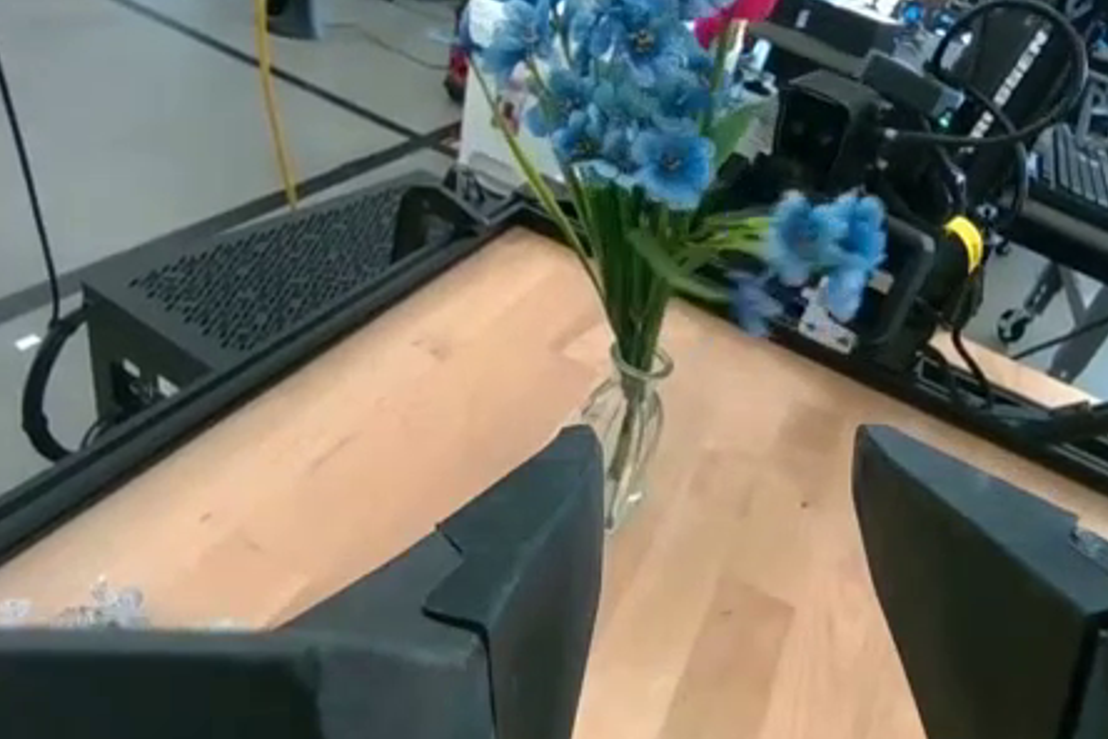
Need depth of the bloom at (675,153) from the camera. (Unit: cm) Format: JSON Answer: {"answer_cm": 33.5}
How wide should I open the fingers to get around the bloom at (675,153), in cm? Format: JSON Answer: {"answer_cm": 3.0}
